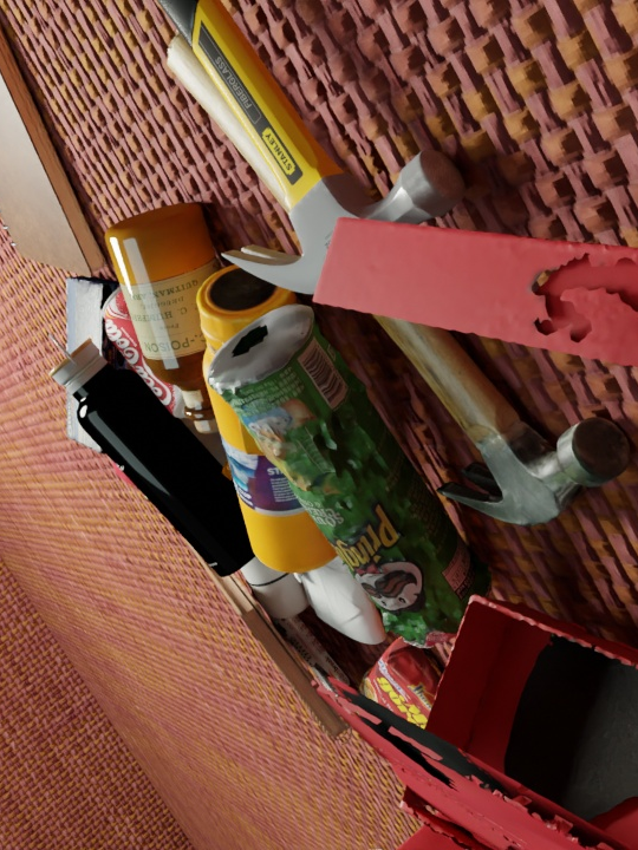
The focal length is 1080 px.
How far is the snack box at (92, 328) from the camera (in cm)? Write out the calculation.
Edges: (90, 278), (90, 449)
Actual size across the view ≈ 15.3 cm
Size in pixels = 449 - 278 = 171 px
Distance = focal length · actual size / size in pixels = 1080 · 15.3 / 171 = 96.6 cm
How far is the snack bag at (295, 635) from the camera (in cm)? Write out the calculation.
Edges: (288, 575), (348, 683)
Actual size across the view ≈ 12.2 cm
Size in pixels = √((348 - 288)² + (683 - 575)²) = 124 px
Distance = focal length · actual size / size in pixels = 1080 · 12.2 / 124 = 106.3 cm
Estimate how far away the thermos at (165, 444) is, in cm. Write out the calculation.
Edges: (66, 358), (254, 558)
Actual size across the view ≈ 21.5 cm
Size in pixels = √((254 - 66)² + (558 - 358)²) = 274 px
Distance = focal length · actual size / size in pixels = 1080 · 21.5 / 274 = 84.7 cm
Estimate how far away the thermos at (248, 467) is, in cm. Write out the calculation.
Edges: (239, 267), (287, 572)
Actual size across the view ≈ 20.8 cm
Size in pixels = √((287 - 239)² + (572 - 267)²) = 309 px
Distance = focal length · actual size / size in pixels = 1080 · 20.8 / 309 = 72.7 cm
